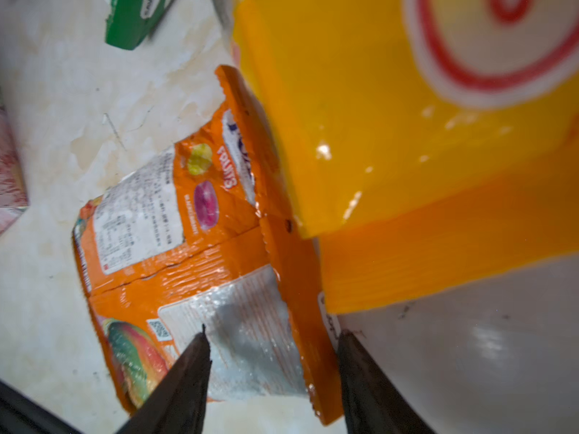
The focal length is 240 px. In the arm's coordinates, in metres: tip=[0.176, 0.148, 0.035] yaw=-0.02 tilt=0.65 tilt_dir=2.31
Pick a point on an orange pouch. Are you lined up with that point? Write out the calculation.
Orange pouch: at (167, 225)
Spot straight below the gripper: (269, 344)
Offset right in the image ≈ -0.042 m
Offset up in the image ≈ 0.043 m
Image right, in the arm's axes = (cos(yaw), sin(yaw)) = (cos(-0.02), sin(-0.02)) = (1.000, -0.020)
Image up, in the arm's axes = (-sin(yaw), cos(yaw)) = (0.020, 1.000)
Move = offset right × image right + offset up × image up = -0.042 × (1.000, -0.020) + 0.043 × (0.020, 1.000) = (-0.041, 0.044) m
New position = tip + move = (0.176, 0.148) + (-0.041, 0.044) = (0.135, 0.192) m
Length of the move = √((-0.041)² + 0.044²) = 0.060 m
Lined up (within 0.02 m)? 0.060 ≥ 0.02, so no
